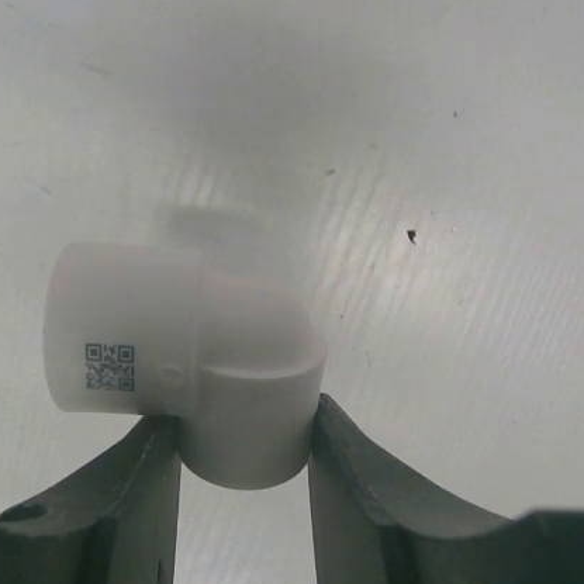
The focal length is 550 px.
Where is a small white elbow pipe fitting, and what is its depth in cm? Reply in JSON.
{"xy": [194, 365], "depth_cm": 10.9}
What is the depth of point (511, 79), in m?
0.18
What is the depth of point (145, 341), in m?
0.10
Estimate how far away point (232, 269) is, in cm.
19.9
